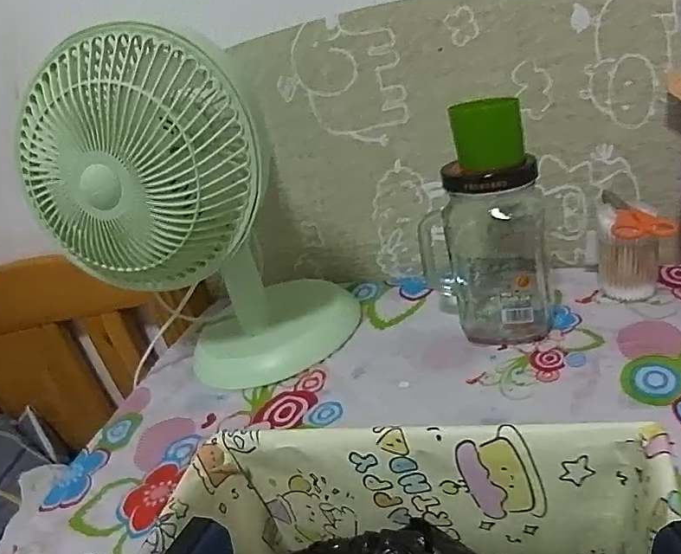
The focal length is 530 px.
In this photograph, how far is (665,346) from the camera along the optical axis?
34.4 cm

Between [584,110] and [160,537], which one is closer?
[160,537]

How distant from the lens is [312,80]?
1.679ft

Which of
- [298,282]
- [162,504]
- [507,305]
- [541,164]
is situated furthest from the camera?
[298,282]

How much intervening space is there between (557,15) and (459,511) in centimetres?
41.7

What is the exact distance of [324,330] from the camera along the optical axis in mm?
477

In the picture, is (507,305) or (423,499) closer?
(423,499)

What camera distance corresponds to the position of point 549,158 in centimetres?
46.8

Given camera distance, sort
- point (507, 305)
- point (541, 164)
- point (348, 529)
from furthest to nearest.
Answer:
point (541, 164) > point (507, 305) > point (348, 529)

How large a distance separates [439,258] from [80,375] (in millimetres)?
622

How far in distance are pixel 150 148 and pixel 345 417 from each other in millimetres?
235

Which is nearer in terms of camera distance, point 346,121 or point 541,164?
point 541,164

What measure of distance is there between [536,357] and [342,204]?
27.0 cm

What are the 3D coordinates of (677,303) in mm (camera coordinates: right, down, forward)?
(283, 13, 388)

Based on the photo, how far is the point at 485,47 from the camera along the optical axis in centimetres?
44.4

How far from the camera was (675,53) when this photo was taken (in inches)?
14.95

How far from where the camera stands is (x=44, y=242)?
2.362ft

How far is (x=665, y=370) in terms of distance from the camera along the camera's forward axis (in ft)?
1.05

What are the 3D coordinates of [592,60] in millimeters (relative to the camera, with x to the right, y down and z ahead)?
(212, -205, 413)

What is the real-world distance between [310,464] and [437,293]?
0.33 metres

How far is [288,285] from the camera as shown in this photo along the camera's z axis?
22.35 inches

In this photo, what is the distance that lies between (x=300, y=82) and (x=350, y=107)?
5.8 cm

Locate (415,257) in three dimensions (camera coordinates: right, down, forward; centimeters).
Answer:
(7.9, -2.1, 56.0)
